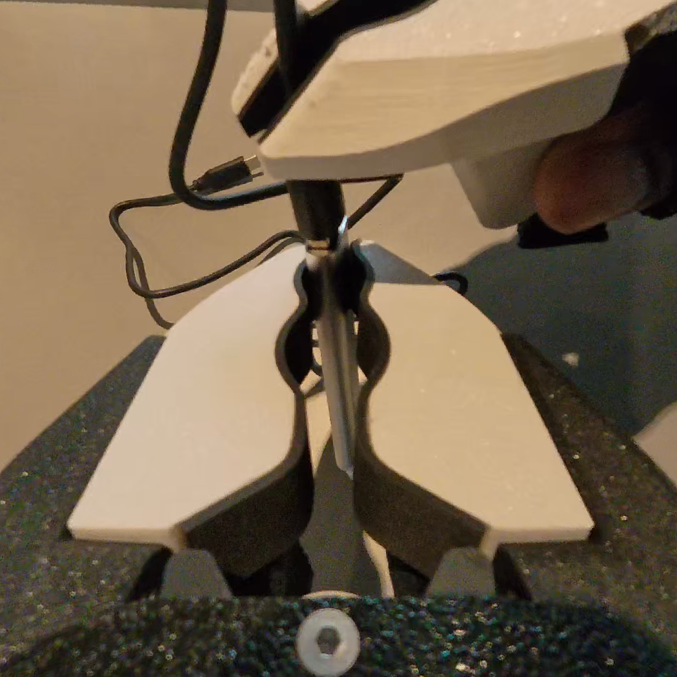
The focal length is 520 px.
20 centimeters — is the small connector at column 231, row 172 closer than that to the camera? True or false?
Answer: false
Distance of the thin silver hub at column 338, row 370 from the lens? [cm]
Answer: approx. 12.9 centimeters
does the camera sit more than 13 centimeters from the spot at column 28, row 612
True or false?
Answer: false
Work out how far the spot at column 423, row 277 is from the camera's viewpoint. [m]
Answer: approx. 0.108 meters
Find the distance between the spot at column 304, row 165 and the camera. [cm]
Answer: approx. 8.5 centimeters
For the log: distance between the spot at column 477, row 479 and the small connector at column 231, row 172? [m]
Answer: approx. 0.235 meters
